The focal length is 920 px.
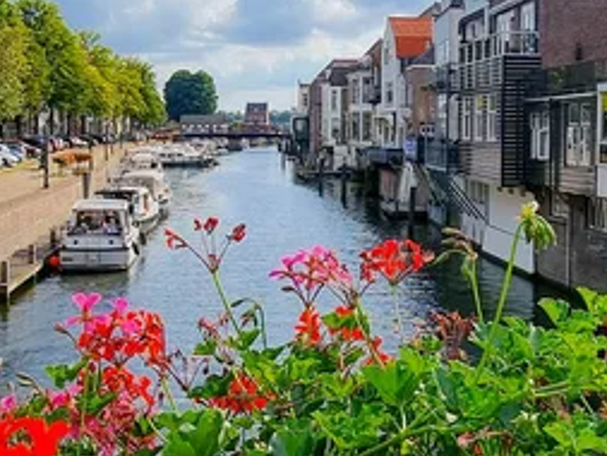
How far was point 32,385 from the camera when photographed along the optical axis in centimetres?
255

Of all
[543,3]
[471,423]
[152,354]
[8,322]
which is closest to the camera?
[471,423]

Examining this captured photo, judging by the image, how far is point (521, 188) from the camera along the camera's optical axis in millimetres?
30572

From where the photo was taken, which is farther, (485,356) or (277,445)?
(485,356)

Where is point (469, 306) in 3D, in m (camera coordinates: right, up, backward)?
(5.02, -2.33, -27.67)

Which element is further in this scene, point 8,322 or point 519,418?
point 8,322

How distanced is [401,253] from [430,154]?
1473 inches

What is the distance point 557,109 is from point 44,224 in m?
23.0

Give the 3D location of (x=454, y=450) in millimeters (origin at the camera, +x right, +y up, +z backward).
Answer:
(343, -497, -2089)

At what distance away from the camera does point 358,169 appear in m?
74.4

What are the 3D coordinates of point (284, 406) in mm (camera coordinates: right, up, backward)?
(-47, -471, -2477)

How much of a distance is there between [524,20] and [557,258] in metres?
9.71

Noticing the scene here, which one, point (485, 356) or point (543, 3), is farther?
point (543, 3)

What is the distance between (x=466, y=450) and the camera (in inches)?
82.3

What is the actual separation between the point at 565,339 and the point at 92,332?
1.39 metres

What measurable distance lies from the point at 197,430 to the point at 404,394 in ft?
1.50

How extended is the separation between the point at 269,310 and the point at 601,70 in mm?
10990

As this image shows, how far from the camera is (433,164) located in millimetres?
39683

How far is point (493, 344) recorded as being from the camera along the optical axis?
8.22 feet

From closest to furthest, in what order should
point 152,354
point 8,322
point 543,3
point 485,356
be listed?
point 485,356, point 152,354, point 8,322, point 543,3

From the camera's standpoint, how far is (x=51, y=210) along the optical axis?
42.1 meters

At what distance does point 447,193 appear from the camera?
4038cm

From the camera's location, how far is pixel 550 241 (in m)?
2.53
